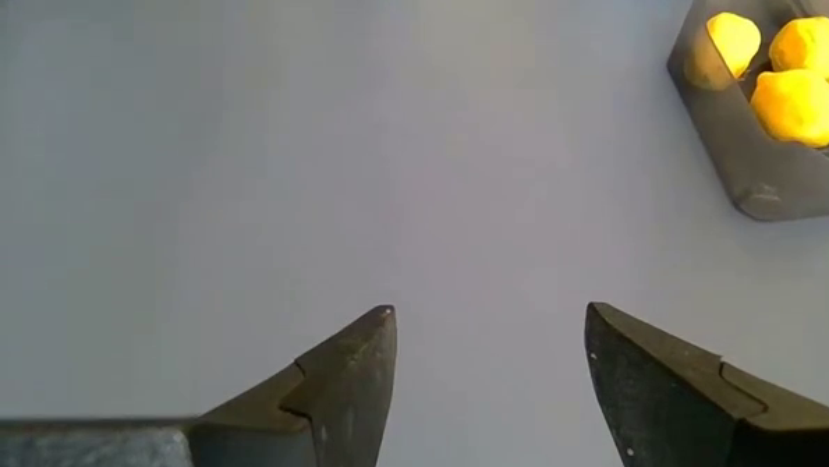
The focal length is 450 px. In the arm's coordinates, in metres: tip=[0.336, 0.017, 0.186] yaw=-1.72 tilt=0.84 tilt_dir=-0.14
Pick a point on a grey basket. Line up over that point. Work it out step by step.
Grey basket: at (787, 180)
Going straight down, the gripper lands at: (464, 425)
Gap right in the picture ≈ 0.218 m
Gap up in the picture ≈ 0.148 m
Picture right, in the arm's axes = (cos(yaw), sin(yaw)) = (cos(-1.72), sin(-1.72)) = (-0.149, -0.989)
Picture up, in the arm's axes = (-sin(yaw), cos(yaw)) = (0.989, -0.149)
Move = gap right × picture right + gap up × picture up = 0.218 × (-0.149, -0.989) + 0.148 × (0.989, -0.149) = (0.114, -0.238) m
Goal = tip + move = (0.336, 0.017) + (0.114, -0.238) = (0.450, -0.221) m
Length of the move = √(0.114² + (-0.238)²) = 0.264 m
Already lined up (within 0.02 m)? 0.264 ≥ 0.02, so no
